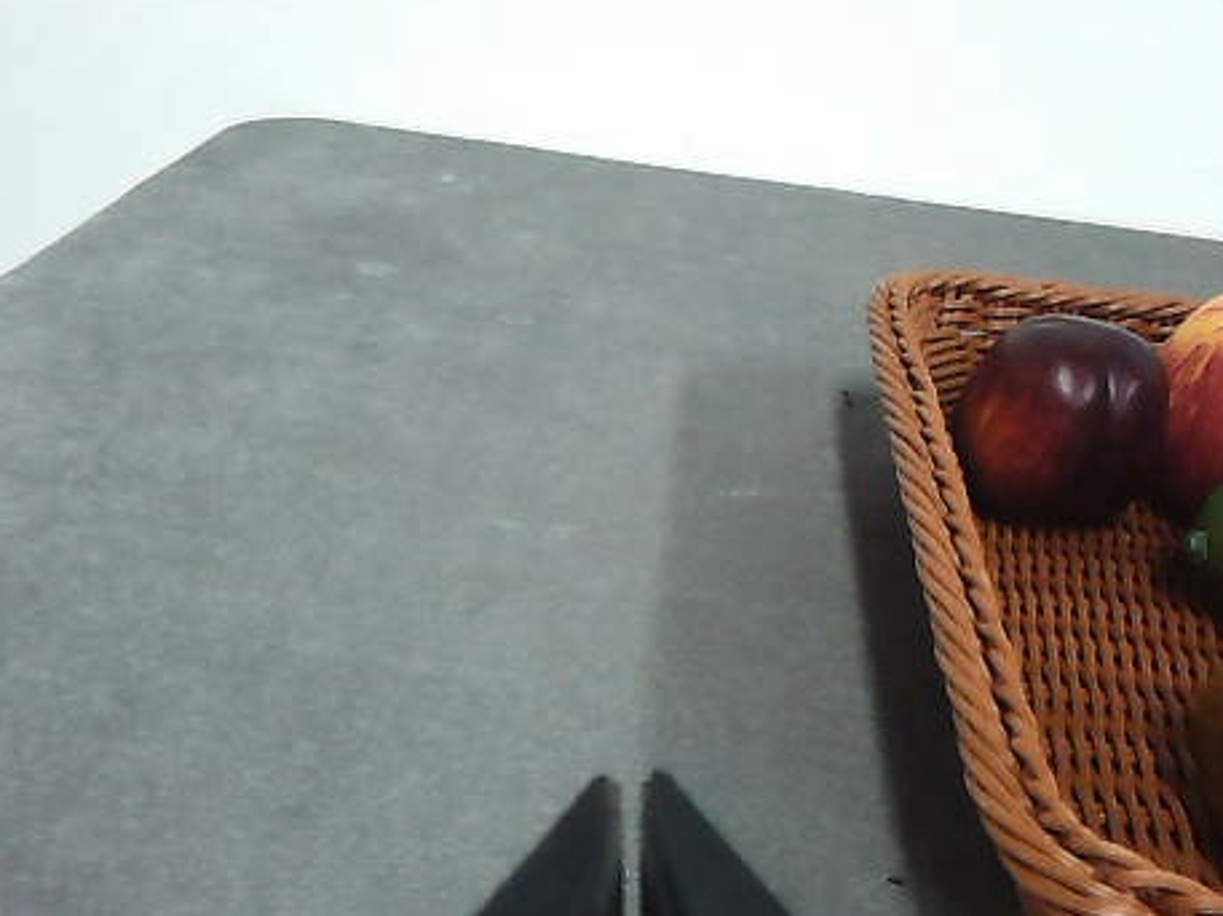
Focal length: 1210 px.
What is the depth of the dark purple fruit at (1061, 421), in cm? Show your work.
Real span ≈ 6.3 cm
Opposite edges: (1061, 317), (1061, 523)
Apparent span = 523 - 317 = 206 px
Depth = focal length * real span / apparent span = 1210 * 6.3 / 206 = 37.0 cm
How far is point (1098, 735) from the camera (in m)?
0.304
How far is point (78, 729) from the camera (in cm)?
28.2
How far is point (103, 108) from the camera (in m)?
0.708
